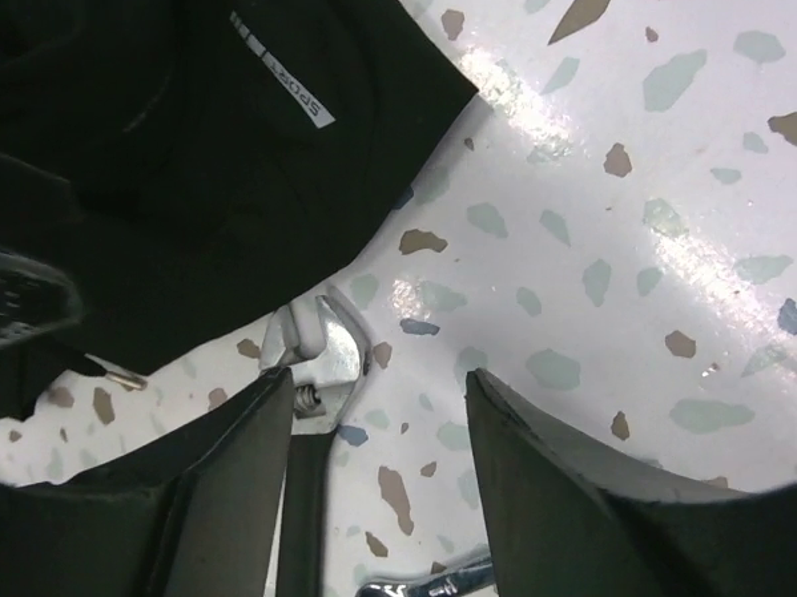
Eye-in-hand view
Q1. To centre the black fabric bag at (236,133) in the photo, should the camera be panned left or right?
A1. left

Q2. If the black fabric bag at (236,133) were nudged away from the picture's centre line, which way would it travel, left or right?
A2. left

